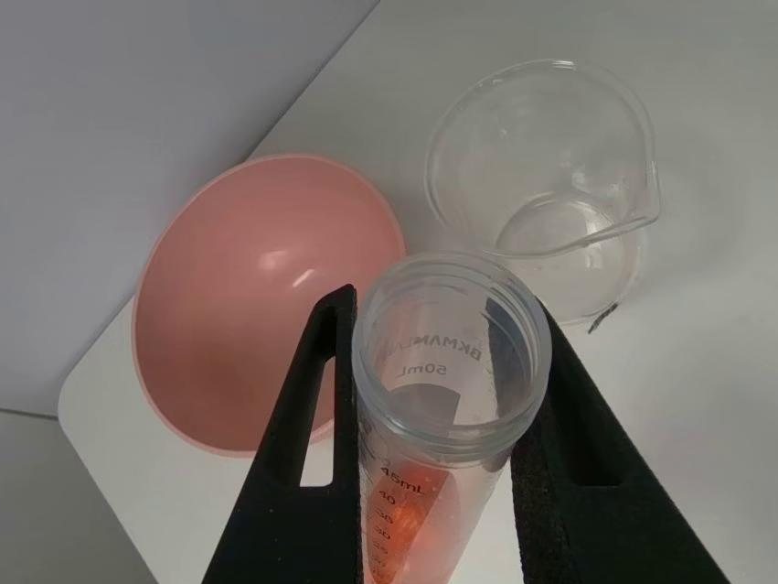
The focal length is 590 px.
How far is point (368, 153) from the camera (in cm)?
36.9
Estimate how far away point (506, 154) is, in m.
0.335
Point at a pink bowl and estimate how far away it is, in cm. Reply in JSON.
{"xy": [284, 232], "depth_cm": 32.7}
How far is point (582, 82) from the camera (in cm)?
33.0
